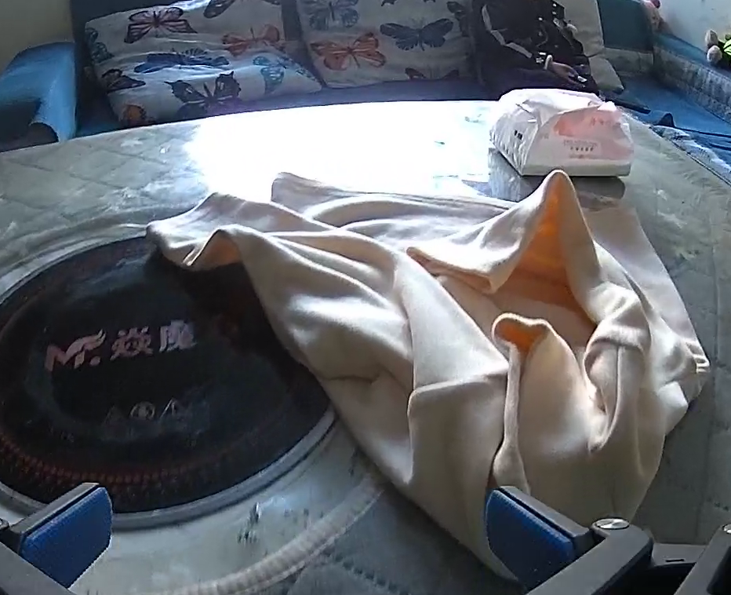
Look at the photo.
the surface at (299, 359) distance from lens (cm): 29.8
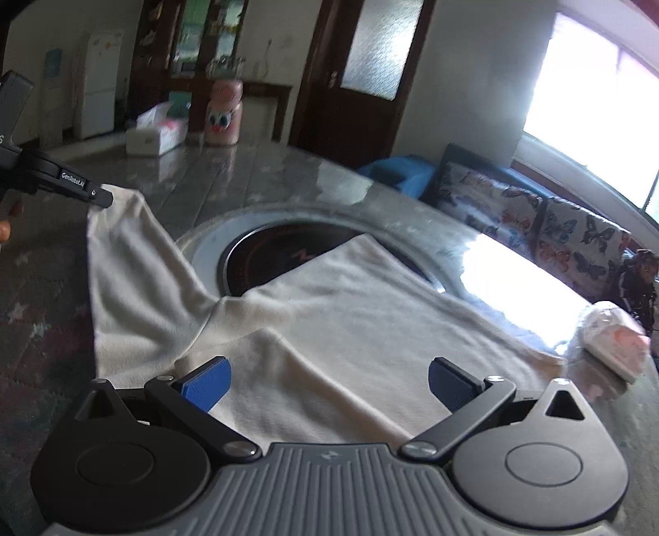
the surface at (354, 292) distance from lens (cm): 29.1
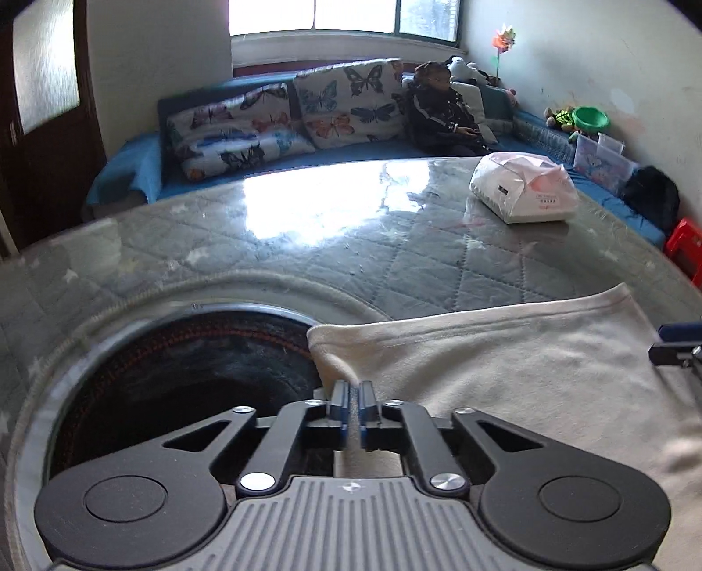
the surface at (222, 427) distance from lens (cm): 8.6
